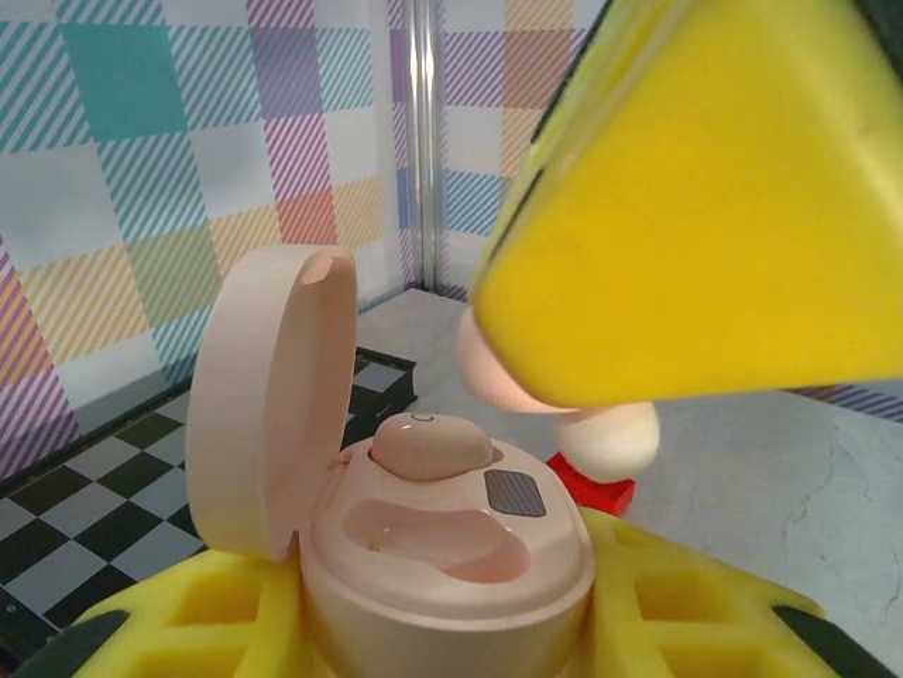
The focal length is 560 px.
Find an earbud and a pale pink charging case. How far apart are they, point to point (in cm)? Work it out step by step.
Earbud: at (415, 445), depth ≈ 8.6 cm
Pale pink charging case: at (459, 575), depth ≈ 6.4 cm
Offset in the image plane ≈ 1.3 cm
Depth offset = 8.6 − 6.4 = 2.2 cm
Distance = √(offset in the image plane² + depth offset²) = √(1.3² + 2.2²) = 2.6 cm
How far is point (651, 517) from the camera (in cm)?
41.9
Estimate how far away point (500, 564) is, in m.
0.065
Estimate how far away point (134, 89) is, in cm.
48.1
